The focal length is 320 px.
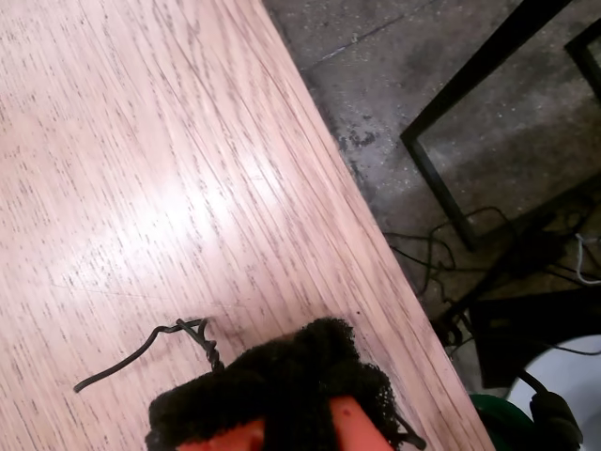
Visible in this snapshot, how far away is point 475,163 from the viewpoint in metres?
0.411

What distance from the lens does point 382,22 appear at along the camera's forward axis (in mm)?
408

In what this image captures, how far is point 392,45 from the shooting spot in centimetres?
41.0

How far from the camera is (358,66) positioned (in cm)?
41.6

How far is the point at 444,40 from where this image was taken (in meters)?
0.405
